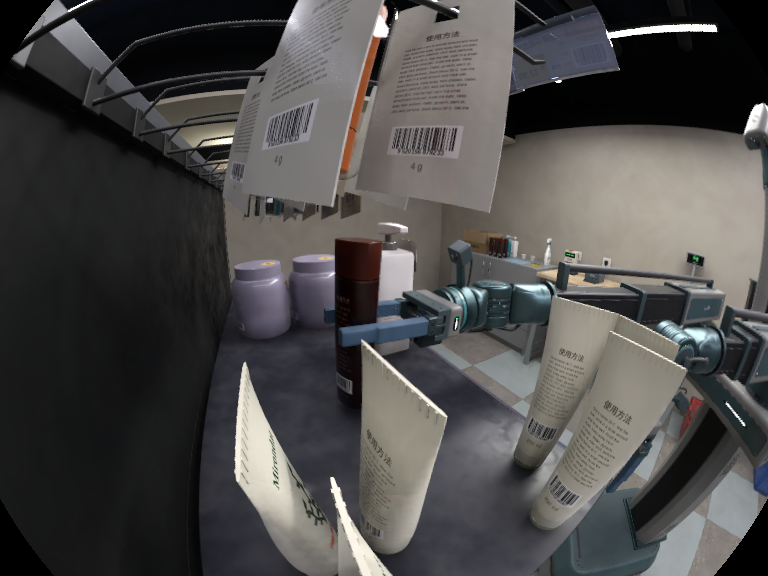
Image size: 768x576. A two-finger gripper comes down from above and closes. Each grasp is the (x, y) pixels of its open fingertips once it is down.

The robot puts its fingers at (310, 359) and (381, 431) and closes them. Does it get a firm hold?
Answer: No

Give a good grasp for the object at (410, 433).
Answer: [[340, 389], [453, 476]]

